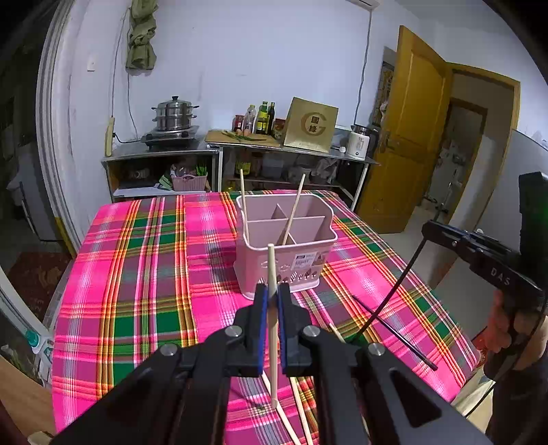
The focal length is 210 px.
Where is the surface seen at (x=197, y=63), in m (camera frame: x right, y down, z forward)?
(-0.528, -1.234, 1.062)

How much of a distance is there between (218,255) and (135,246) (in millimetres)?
188

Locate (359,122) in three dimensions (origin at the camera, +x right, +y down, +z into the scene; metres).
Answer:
(0.790, -1.013, 1.576)

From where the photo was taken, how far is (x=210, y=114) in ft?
4.390

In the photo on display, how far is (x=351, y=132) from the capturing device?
126.1cm

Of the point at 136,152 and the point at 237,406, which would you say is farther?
the point at 136,152

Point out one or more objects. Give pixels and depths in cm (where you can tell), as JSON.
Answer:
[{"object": "black chopstick", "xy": [395, 333], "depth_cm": 30.0}, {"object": "pink basket", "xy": [284, 253], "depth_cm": 29.8}, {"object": "pale wooden chopstick", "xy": [271, 326]}, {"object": "tablecloth", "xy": [137, 274], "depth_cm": 33.0}]

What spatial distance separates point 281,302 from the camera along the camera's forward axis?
0.101 metres

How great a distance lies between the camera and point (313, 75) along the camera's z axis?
127.2 centimetres

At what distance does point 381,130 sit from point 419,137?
0.461m

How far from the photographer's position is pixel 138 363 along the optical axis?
208 millimetres

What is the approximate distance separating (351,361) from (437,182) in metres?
4.162

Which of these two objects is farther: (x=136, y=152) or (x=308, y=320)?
(x=136, y=152)

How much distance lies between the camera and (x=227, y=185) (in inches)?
62.48

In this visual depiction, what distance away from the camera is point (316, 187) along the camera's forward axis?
1696mm

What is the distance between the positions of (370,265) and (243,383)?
1.209ft

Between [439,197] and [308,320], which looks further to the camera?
[439,197]

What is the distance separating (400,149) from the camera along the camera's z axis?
1385 millimetres
